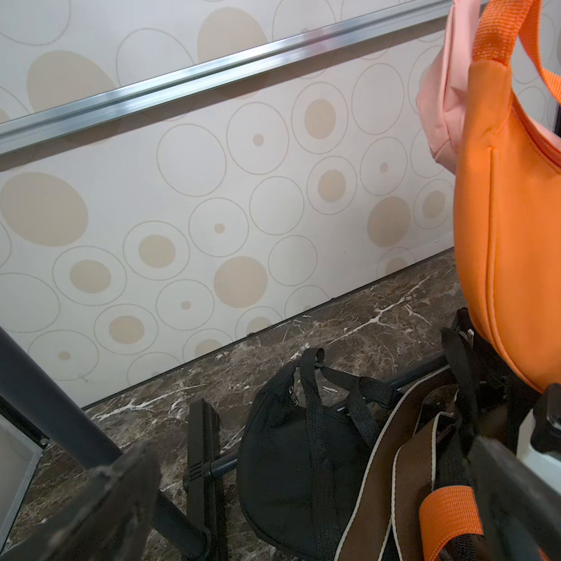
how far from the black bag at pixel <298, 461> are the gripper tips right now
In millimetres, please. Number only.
313
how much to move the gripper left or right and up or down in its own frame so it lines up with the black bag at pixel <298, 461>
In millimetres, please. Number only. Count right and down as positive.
[-20, 257]
